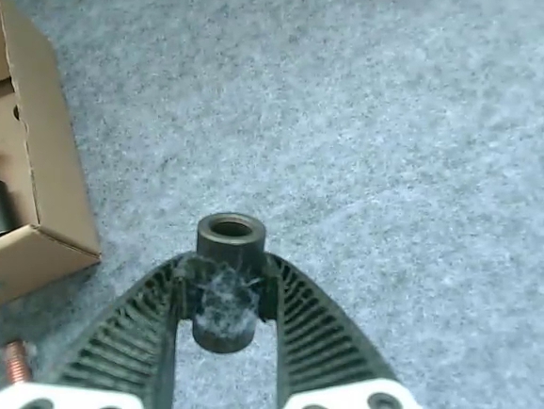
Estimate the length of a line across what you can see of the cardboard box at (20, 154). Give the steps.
Physical span ~ 15.0 cm
Edge pixels: (20, 14), (20, 295)
Span in pixels = 295 - 14 = 281 px
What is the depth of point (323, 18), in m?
0.237
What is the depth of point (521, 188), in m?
0.183
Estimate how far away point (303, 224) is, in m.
0.195
